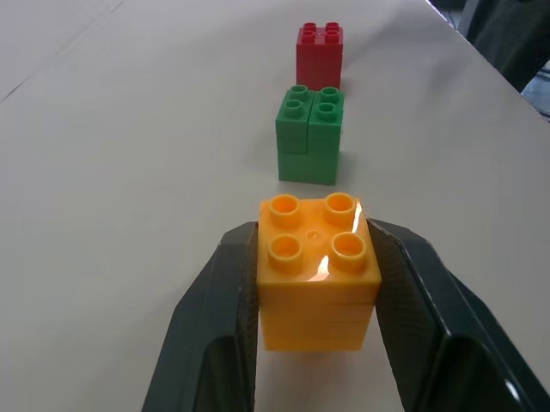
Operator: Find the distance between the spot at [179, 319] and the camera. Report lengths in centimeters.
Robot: 6.3cm.
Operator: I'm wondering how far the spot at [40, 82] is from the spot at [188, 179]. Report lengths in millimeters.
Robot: 190mm.
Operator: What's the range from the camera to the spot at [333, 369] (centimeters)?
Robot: 9.9cm.
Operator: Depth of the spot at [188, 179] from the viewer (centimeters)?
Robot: 18.9cm.
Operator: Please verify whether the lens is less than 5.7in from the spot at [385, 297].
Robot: Yes.
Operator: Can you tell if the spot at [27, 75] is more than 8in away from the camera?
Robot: Yes.
